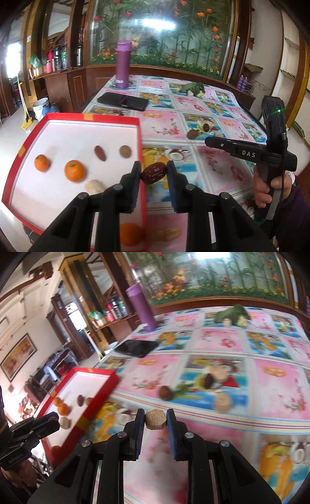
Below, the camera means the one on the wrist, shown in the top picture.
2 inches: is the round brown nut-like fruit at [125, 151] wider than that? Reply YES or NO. NO
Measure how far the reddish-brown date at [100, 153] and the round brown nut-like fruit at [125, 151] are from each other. Approximately 4.5 centimetres.
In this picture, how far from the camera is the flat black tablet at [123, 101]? Somewhere near 37.5 centimetres.
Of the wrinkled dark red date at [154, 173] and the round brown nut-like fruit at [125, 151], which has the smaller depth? The closer one is the wrinkled dark red date.
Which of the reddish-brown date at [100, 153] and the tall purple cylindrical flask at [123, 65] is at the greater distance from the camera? The tall purple cylindrical flask is the more distant one.
